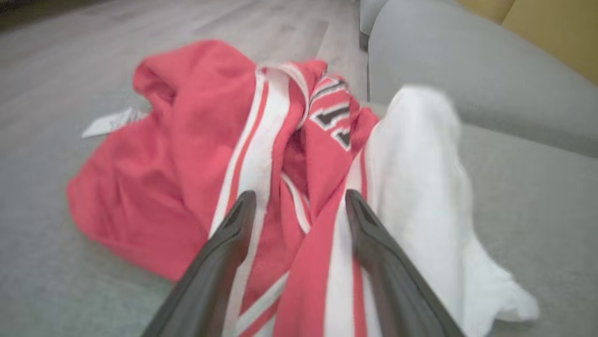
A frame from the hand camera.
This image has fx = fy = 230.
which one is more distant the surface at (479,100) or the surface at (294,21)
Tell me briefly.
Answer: That would be the surface at (294,21).
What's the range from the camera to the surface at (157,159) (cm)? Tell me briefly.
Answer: Around 12.6 centimeters.
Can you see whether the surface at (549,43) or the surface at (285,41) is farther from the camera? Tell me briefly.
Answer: The surface at (285,41) is the more distant one.
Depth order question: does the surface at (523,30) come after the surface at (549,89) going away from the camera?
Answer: Yes.
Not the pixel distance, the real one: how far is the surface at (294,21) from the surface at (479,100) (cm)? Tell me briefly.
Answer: Straight line: 176.7 centimeters.
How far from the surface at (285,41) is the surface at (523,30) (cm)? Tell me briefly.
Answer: Looks like 120.2 centimeters.
